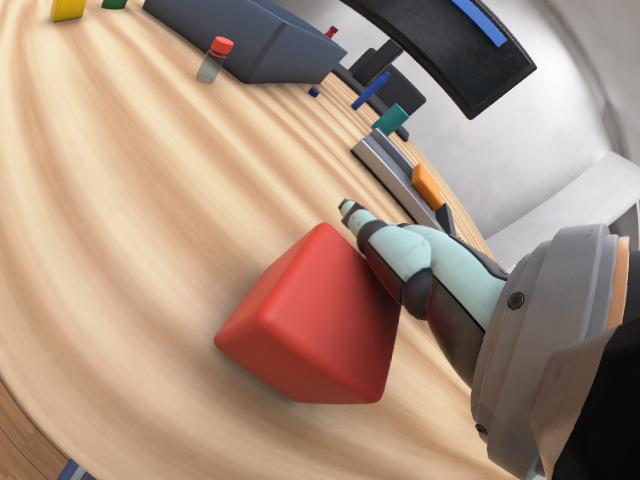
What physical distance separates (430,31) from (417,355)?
2.813 feet

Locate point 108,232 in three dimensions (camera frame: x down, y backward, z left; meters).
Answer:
(-0.004, -0.090, 0.108)

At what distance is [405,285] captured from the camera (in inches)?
3.06

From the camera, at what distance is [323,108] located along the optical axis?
1.190 ft

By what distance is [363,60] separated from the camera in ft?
3.78

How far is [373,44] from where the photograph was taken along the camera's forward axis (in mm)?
1519

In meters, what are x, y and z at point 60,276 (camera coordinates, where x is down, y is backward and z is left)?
(0.017, -0.063, 0.119)

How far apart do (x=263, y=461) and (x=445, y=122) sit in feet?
7.32

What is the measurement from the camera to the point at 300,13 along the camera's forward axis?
150.8 cm

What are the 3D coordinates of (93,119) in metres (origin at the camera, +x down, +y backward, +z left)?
(-0.085, -0.101, 0.160)

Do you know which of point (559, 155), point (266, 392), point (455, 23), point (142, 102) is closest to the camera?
point (266, 392)

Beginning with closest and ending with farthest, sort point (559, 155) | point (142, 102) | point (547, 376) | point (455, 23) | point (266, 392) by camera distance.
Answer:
point (547, 376), point (266, 392), point (142, 102), point (455, 23), point (559, 155)

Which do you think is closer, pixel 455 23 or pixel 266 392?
pixel 266 392

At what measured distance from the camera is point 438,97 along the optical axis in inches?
62.53

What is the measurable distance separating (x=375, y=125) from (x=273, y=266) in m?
0.47

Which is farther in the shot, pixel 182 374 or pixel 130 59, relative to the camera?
pixel 130 59

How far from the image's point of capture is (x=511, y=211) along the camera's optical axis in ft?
5.95

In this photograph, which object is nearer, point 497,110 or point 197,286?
point 197,286

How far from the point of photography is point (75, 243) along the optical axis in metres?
0.07

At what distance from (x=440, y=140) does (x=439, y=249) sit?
2.16 metres

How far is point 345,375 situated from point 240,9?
1.155 ft

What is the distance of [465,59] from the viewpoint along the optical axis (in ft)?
1.66

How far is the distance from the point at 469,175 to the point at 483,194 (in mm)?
238
